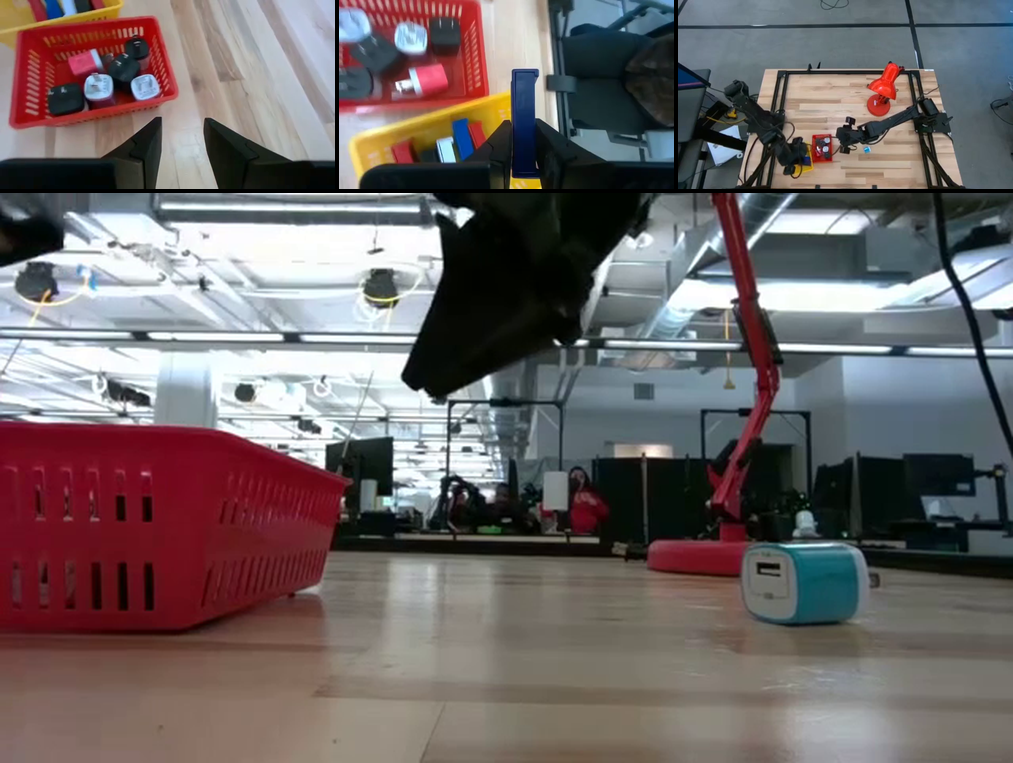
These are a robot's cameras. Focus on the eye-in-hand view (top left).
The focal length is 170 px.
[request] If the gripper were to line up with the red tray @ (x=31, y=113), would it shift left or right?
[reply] left
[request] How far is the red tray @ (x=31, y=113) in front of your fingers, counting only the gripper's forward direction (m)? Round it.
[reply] 0.05
